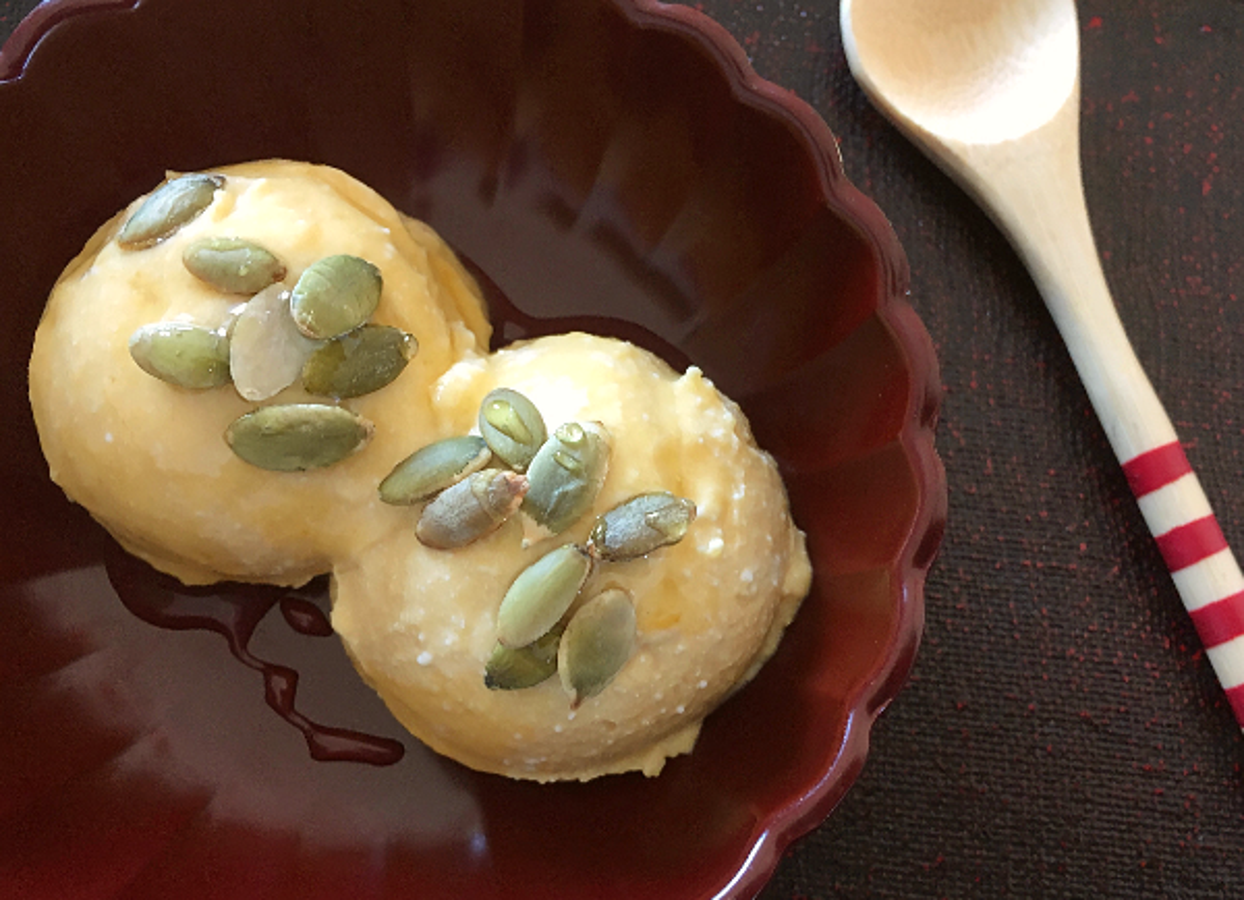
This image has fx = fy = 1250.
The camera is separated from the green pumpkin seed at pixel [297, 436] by 0.11 meters.
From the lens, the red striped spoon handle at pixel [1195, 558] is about 0.13 meters away.
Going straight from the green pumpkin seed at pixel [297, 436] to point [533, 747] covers 0.04 meters.
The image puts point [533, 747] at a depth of 0.11 meters.
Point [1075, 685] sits 0.13 meters from the camera.
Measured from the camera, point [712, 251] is 0.13 meters away.
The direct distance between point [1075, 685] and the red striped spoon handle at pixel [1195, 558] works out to 0.02 meters.
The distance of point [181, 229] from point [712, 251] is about 0.05 meters.
